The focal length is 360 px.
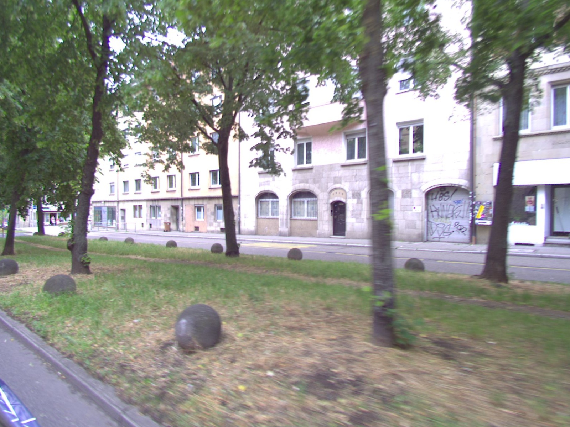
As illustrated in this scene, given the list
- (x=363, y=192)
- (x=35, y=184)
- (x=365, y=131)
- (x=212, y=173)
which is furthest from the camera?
(x=212, y=173)

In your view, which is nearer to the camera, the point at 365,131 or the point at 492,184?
the point at 365,131

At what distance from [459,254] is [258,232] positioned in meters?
14.7

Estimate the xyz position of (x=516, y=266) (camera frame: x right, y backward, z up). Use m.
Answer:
(6.73, -10.42, -1.50)

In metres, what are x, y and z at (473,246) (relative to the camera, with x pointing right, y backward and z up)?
(8.06, -15.32, -1.38)

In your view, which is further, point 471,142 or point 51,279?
point 471,142

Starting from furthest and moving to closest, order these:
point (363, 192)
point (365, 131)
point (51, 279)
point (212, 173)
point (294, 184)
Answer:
point (212, 173) > point (294, 184) > point (363, 192) > point (51, 279) > point (365, 131)

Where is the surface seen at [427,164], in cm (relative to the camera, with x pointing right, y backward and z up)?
(701, -1754, 234)

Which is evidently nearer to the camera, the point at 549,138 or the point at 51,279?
the point at 51,279

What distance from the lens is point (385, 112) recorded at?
3037mm

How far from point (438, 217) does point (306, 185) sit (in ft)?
26.7

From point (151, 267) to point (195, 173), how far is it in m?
22.3

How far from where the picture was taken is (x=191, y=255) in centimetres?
1248

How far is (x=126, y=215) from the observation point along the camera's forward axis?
40.3 meters

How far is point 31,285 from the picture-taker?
733 centimetres

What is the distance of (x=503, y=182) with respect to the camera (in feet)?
50.6

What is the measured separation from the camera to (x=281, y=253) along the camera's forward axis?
15.2 m

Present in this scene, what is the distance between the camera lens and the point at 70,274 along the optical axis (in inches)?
338

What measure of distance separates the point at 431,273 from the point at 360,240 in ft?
39.2

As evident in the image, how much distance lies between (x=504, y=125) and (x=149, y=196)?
3145cm

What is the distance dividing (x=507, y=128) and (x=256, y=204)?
15896 mm

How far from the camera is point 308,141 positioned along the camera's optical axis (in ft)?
74.3

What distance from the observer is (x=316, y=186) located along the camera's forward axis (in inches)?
864
